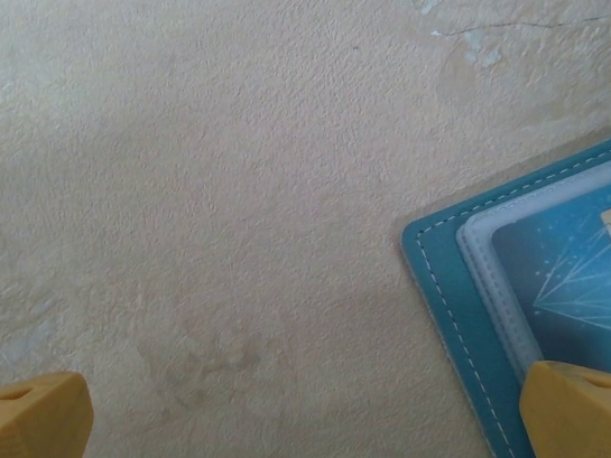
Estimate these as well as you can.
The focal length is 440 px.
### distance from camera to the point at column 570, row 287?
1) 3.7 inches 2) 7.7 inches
1

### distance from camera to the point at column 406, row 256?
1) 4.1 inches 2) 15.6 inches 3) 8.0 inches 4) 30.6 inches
1

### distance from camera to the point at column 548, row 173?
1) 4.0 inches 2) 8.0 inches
1

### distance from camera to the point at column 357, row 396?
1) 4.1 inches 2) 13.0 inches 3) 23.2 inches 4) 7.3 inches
1

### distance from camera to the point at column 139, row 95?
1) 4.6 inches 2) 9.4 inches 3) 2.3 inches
1

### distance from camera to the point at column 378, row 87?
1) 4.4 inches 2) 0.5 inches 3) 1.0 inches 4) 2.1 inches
1

